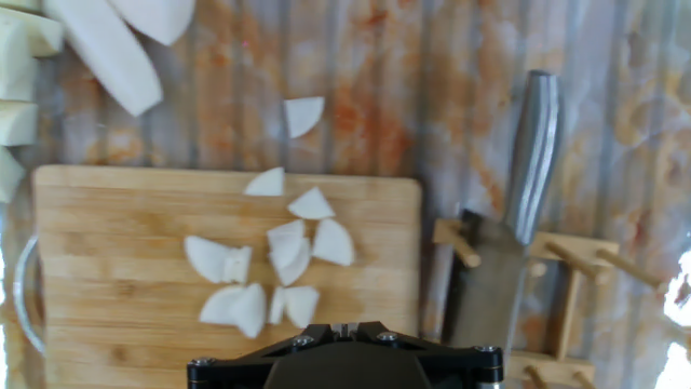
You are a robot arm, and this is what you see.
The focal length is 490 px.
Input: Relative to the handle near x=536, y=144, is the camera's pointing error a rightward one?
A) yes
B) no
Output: B
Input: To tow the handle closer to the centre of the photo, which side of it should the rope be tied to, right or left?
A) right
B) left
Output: B
